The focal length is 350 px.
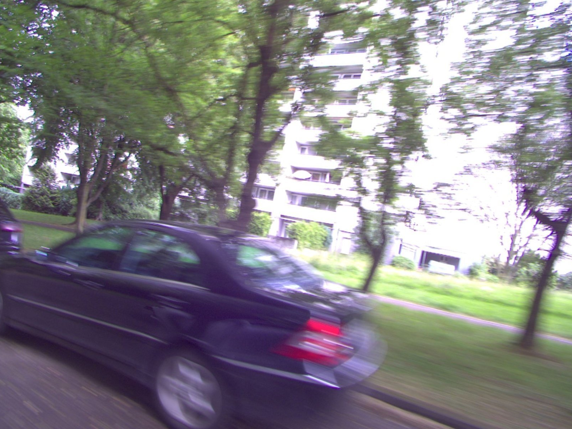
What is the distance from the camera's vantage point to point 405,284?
1380 centimetres

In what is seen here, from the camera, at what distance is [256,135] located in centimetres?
542

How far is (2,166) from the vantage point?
41727 mm

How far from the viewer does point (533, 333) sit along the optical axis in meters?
5.82

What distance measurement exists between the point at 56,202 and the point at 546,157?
39.7 metres

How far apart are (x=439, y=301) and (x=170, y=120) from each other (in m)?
9.39

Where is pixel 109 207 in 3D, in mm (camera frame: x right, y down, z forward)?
(-16435, -656, 32313)

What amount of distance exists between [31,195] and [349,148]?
37292 mm

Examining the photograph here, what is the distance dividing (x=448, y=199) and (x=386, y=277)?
314 inches

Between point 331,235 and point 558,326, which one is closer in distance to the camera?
point 558,326

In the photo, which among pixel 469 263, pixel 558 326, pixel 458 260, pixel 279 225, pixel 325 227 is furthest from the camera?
pixel 458 260

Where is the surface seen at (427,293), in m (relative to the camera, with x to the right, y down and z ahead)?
(5.10, 2.75, 12.83)

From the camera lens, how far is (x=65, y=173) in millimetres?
49189

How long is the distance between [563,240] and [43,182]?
40739 mm

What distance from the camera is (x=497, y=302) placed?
12.2m

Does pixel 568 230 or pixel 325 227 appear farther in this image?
pixel 325 227

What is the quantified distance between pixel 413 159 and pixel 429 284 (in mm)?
8942

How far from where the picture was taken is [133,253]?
2.93 meters

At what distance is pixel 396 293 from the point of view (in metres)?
11.7

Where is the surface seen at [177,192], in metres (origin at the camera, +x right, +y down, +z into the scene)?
(-5.64, -1.10, 18.14)

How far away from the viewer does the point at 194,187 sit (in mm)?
18120

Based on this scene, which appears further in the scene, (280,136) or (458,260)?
(458,260)

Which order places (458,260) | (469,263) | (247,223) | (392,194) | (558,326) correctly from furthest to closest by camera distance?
(458,260) → (469,263) → (558,326) → (392,194) → (247,223)
